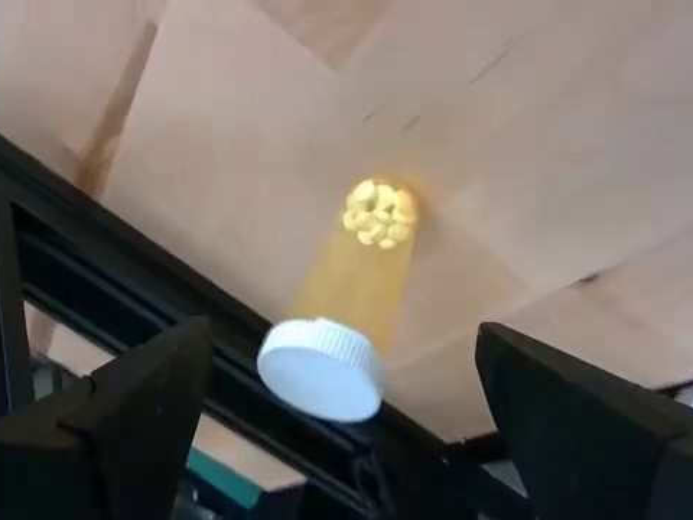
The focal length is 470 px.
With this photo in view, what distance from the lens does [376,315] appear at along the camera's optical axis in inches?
4.19

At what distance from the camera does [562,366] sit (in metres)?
0.082

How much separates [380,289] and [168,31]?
90mm

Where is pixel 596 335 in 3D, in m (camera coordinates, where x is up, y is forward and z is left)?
(-0.025, 0.157, -0.081)

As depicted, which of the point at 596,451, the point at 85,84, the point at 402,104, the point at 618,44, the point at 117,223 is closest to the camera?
the point at 596,451

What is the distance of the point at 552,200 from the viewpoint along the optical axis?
0.128 m

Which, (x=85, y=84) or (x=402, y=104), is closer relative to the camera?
(x=402, y=104)

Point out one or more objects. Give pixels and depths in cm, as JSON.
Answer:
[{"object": "yellowish pill bottle", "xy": [347, 289], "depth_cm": 10.8}]

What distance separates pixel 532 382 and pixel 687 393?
112mm

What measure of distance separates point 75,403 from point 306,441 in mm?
182

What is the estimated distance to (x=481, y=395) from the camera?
197mm

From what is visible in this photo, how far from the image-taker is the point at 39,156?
170 mm

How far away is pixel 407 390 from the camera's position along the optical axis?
21.0 cm

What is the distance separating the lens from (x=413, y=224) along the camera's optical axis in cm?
13.8

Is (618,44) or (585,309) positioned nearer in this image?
(618,44)

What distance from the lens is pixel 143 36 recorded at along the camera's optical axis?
0.125 metres

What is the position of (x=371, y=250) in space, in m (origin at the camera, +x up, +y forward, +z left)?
(0.002, 0.122, -0.006)

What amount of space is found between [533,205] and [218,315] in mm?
128
